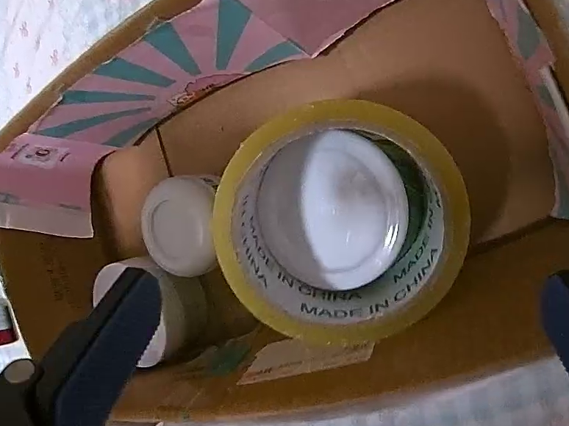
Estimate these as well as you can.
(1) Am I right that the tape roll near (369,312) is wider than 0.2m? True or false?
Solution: false
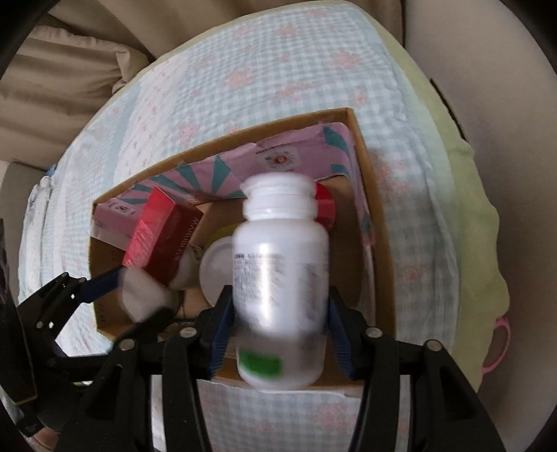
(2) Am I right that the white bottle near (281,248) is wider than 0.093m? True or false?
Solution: false
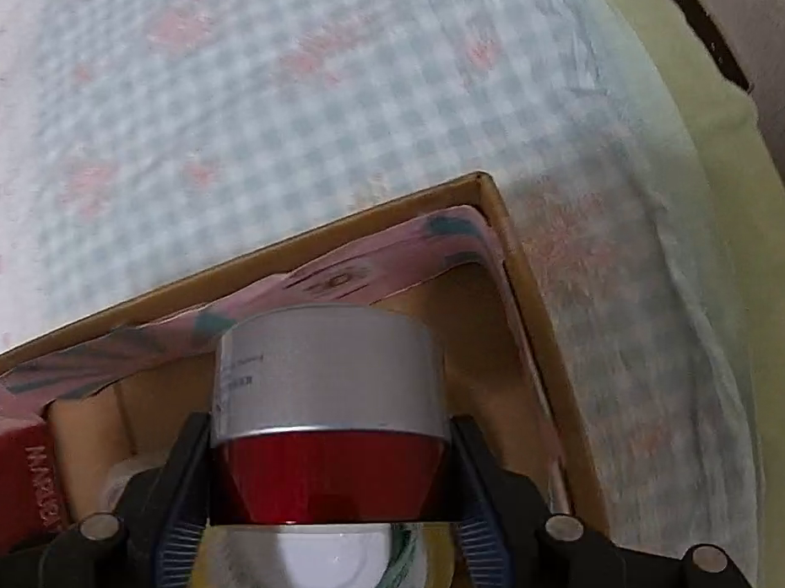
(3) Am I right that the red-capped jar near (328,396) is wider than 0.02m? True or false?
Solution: true
